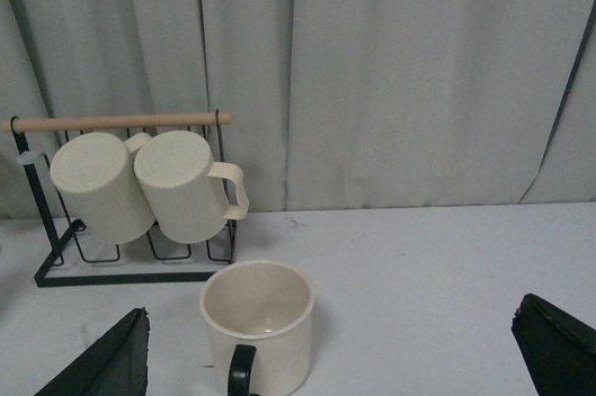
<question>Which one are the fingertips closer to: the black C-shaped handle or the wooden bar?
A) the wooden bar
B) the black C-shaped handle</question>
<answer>B)</answer>
